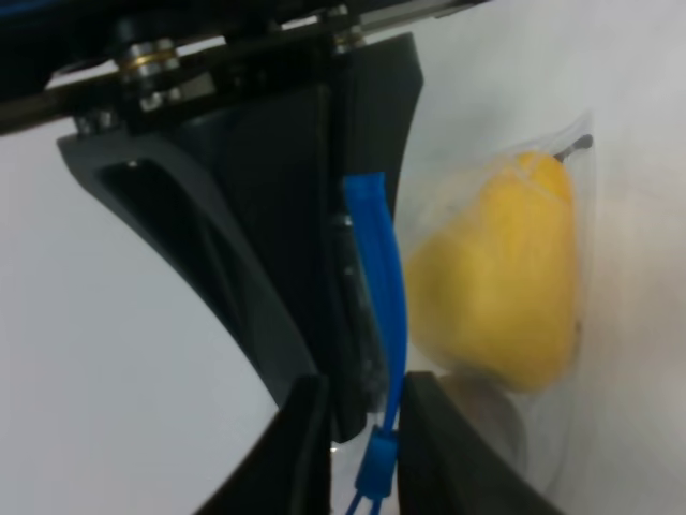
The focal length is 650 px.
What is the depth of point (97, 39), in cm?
9.6
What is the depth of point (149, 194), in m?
0.12
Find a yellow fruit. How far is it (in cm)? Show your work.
Position in the image: (491, 281)
Edge pixels: (490, 178), (490, 373)
Size in pixels = 373 − 178 = 195 px
Physical size ≈ 6.9 cm
Depth = focal length × physical size / size in pixels = 650 × 6.9 / 195 = 23.0 cm
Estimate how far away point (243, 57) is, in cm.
10.8
